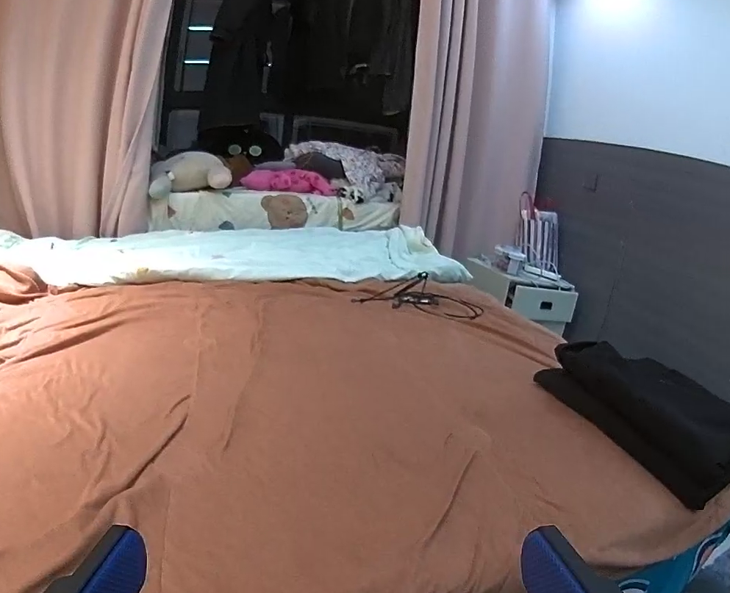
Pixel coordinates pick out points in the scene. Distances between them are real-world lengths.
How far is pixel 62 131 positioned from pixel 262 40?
45.75 inches

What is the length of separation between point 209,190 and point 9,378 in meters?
1.39

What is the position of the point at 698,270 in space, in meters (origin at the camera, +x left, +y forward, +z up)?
(-1.281, 1.384, 0.182)

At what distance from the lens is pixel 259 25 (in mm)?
2050

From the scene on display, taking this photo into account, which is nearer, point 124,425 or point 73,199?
point 124,425

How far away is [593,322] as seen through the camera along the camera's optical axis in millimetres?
1902

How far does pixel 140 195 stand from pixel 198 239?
1.247 ft

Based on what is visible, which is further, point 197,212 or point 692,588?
point 197,212

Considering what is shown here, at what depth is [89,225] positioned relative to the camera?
62.18 inches

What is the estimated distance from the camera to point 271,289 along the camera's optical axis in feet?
3.91

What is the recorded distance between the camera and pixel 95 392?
1.957 ft

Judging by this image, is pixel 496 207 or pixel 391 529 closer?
pixel 391 529

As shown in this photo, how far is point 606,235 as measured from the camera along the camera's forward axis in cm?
184.4

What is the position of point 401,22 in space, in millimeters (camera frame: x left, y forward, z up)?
(-220, 2091, 1499)

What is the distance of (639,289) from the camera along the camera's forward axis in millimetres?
1661

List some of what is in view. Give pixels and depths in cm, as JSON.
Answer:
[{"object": "rust-orange cotton cover", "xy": [253, 416], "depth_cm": 58.5}]

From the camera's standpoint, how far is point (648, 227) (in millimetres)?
1620

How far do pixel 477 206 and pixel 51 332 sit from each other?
1866 mm
